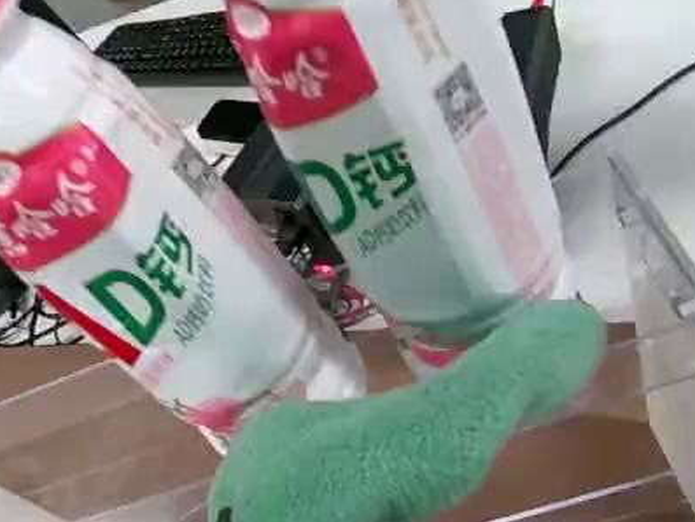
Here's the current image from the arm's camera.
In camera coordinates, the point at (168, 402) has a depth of 20.7 centimeters.
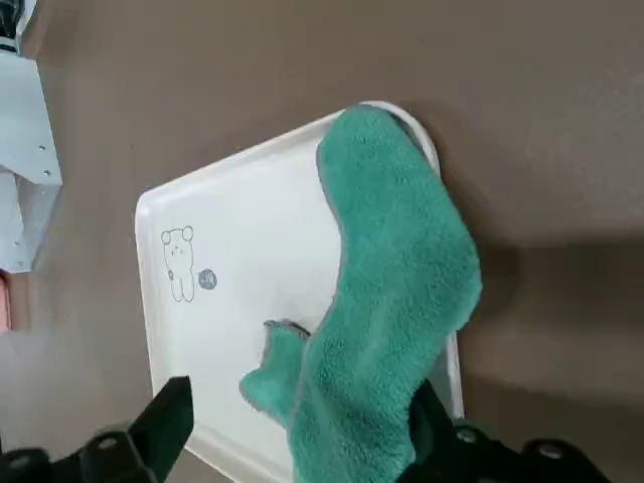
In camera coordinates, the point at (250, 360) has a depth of 26.9 centimeters.
